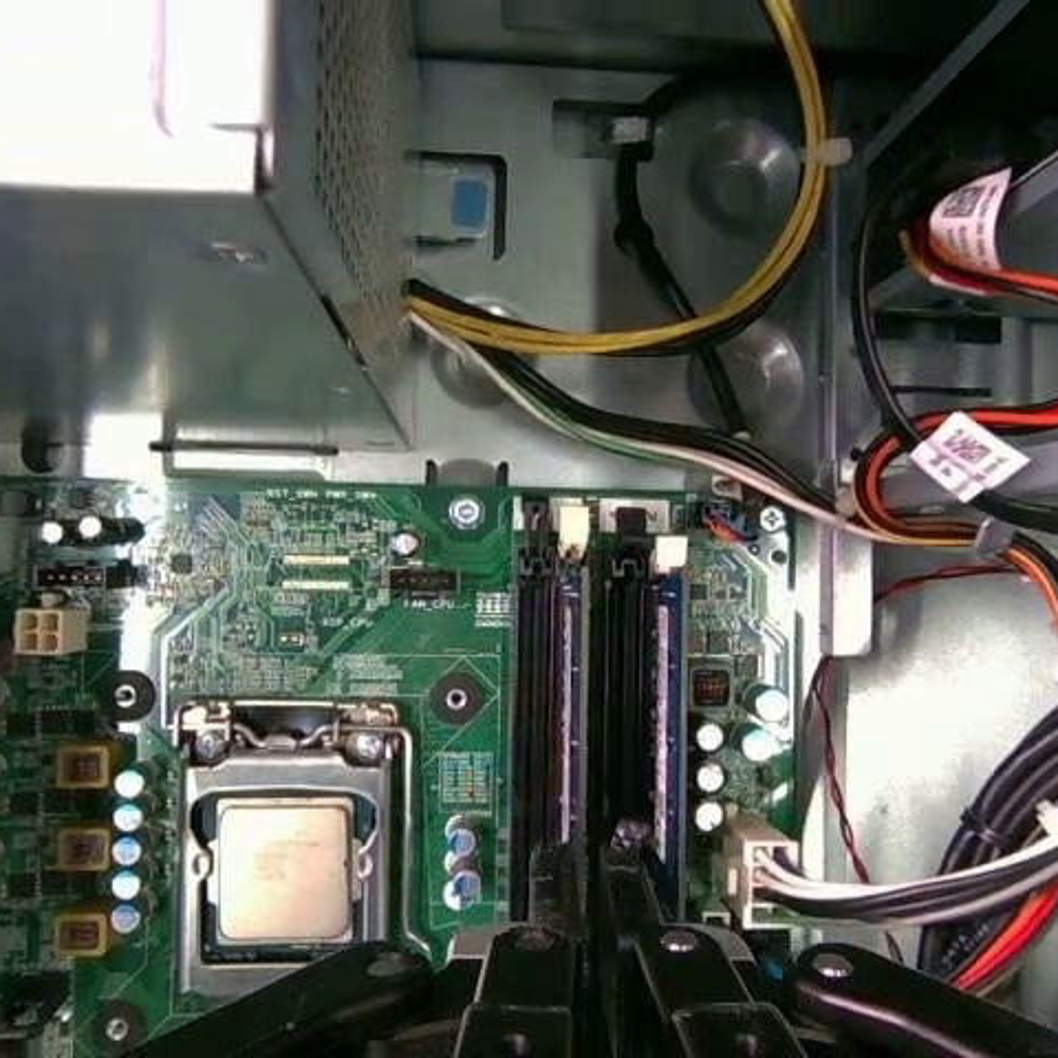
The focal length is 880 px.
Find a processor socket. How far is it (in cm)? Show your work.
Position in the image: (283, 849)
Opposite edges: (284, 799), (284, 944)
Size in the image = 944 - 799 = 145 px
Real size ~ 3.3 cm
Depth = focal length * real size / size in the image = 880 * 3.3 / 145 = 20.0 cm
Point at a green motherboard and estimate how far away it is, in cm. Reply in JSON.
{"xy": [179, 739], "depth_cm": 19.4}
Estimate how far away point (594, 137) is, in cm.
22.0
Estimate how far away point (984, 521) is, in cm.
18.0
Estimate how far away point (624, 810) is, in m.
0.196
